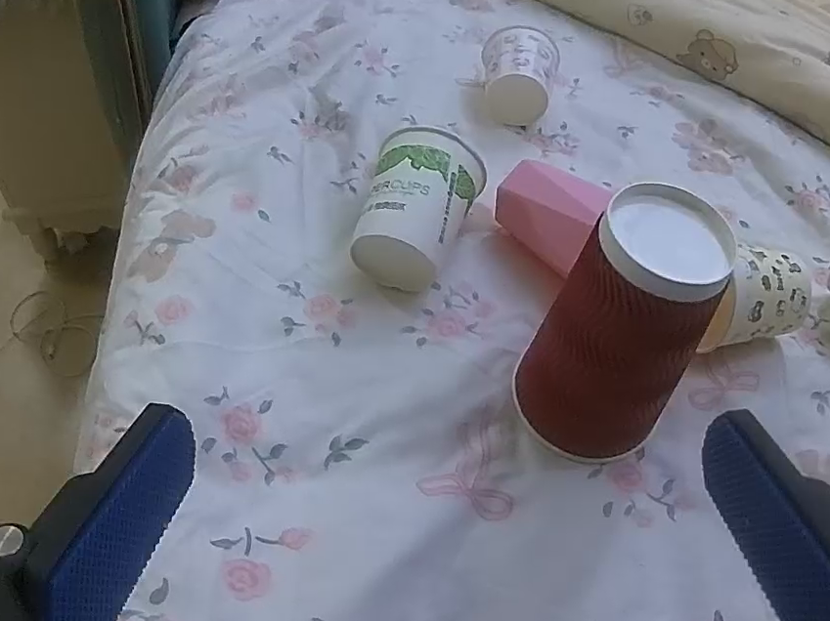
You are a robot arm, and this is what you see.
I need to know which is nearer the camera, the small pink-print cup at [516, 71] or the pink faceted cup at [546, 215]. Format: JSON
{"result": "pink faceted cup"}

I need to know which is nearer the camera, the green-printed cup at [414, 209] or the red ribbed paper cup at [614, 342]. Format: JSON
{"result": "red ribbed paper cup"}

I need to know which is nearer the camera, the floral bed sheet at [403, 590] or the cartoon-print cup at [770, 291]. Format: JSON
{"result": "floral bed sheet"}

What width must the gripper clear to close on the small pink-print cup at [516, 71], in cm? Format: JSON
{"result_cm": 6}

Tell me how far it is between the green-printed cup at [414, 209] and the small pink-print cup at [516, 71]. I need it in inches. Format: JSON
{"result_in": 8}

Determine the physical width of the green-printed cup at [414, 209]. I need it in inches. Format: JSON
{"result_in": 2}

